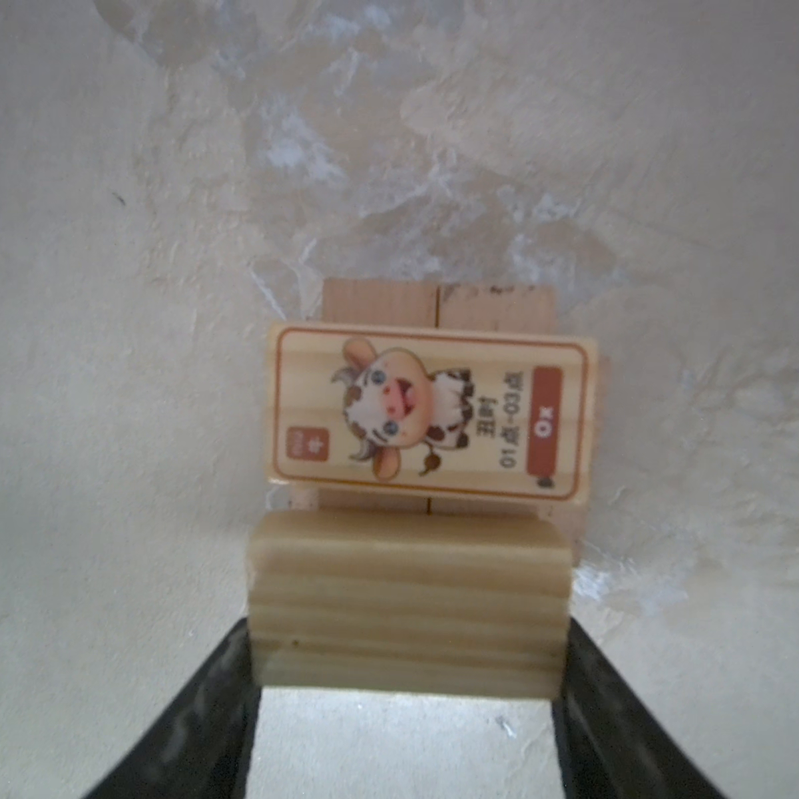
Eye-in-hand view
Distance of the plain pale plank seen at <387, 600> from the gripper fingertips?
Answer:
about 20mm
